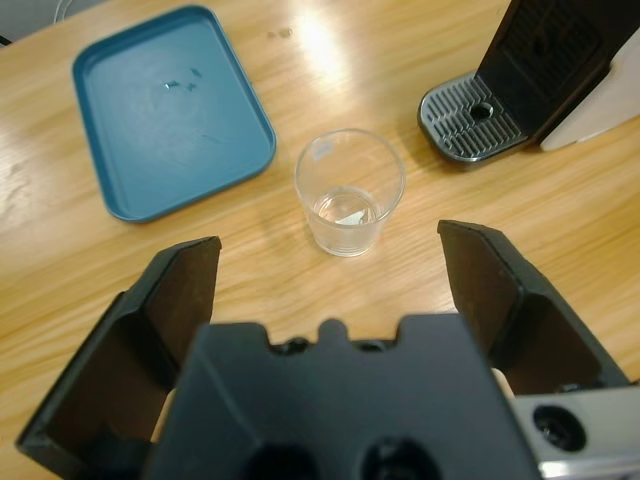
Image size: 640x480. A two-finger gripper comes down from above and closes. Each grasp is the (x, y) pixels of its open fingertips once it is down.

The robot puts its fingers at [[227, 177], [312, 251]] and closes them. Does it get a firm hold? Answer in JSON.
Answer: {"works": false, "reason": "slips"}

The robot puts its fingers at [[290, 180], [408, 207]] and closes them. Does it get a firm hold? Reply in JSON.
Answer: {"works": true}

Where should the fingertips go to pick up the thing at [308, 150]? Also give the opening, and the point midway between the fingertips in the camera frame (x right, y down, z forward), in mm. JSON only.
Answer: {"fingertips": [[287, 192], [410, 199]], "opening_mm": 90, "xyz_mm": [16, -47, 218]}

